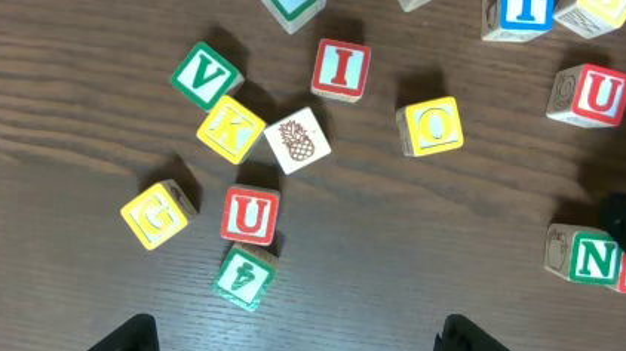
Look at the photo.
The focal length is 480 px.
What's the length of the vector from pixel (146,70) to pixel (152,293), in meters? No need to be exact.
Somewhere around 0.15 meters.
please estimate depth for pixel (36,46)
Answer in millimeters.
I'd say 300 millimeters.
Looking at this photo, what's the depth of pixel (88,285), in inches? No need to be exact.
Roughly 12 inches from the viewpoint.
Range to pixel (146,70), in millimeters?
I'd estimate 303 millimeters.
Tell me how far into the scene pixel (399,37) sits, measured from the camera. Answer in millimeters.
Estimated at 306 millimeters.
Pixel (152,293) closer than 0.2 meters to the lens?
no
